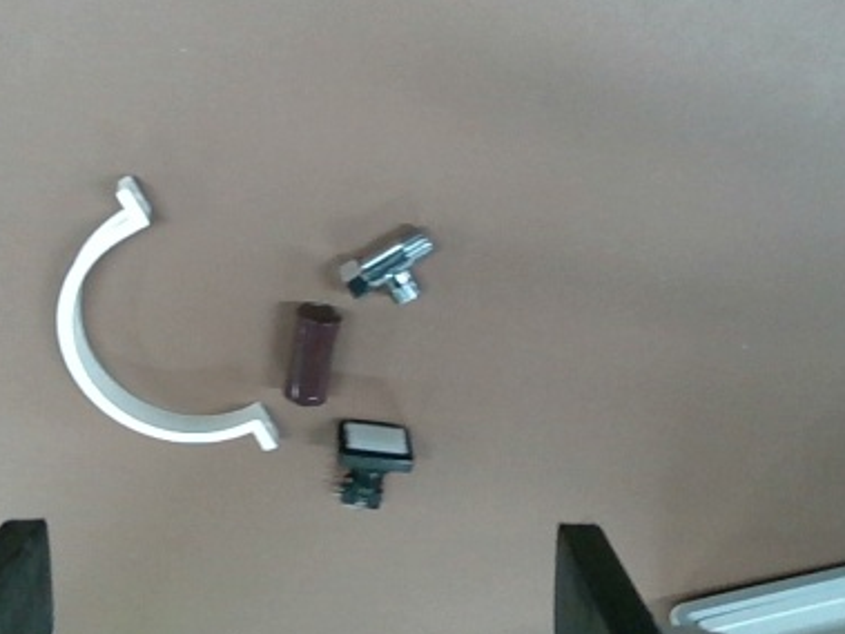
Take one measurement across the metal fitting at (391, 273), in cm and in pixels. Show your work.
Real size ≈ 5.3 cm
Edge pixels: (354, 294), (429, 253)
Size in pixels = √((429 − 354)² + (294 − 253)²) = 85 px
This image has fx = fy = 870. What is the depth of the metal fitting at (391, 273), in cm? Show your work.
Distance = focal length × real size / size in pixels = 870 × 5.3 / 85 = 54.2 cm
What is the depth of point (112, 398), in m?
0.555
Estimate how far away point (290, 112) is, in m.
0.518
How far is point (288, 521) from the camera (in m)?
0.616
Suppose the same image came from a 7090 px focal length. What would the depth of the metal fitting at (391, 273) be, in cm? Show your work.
Distance = focal length × real size / size in pixels = 7090 × 5.3 / 85 = 442.1 cm
